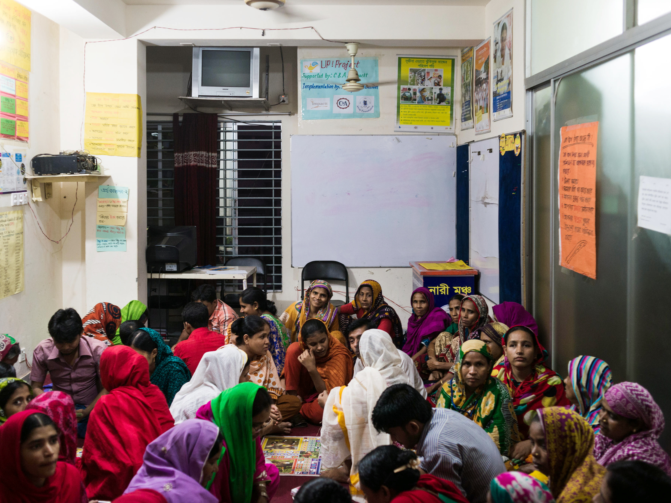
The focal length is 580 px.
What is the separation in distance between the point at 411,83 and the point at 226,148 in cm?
202

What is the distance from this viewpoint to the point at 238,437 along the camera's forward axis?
2131mm

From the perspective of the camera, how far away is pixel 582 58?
3.19 metres

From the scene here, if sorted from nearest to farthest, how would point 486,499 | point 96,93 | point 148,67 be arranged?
point 486,499 < point 96,93 < point 148,67

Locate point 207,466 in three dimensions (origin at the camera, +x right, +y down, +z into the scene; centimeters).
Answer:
(-40, 68, 184)

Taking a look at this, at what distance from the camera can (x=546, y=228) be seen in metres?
3.80

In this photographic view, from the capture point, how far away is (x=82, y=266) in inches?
200

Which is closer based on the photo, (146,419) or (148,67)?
(146,419)

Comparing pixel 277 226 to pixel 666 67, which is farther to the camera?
pixel 277 226

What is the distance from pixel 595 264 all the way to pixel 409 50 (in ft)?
10.6

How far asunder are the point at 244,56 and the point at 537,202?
123 inches

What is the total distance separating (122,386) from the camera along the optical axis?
8.11ft

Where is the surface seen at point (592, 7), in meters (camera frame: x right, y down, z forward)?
(1.36, -1.30, 3.11)

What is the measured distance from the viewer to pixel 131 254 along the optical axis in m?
4.92

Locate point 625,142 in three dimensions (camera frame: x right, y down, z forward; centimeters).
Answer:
(141, -53, 285)

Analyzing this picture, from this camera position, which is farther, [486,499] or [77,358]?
[77,358]

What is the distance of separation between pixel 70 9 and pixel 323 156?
2.52 metres

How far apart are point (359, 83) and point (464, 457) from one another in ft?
14.0

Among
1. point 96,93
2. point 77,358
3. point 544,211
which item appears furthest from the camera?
point 96,93

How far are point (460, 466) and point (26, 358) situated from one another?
379 cm

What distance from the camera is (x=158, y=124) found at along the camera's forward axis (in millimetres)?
6189

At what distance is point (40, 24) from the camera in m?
4.57

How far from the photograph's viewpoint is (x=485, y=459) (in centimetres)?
197
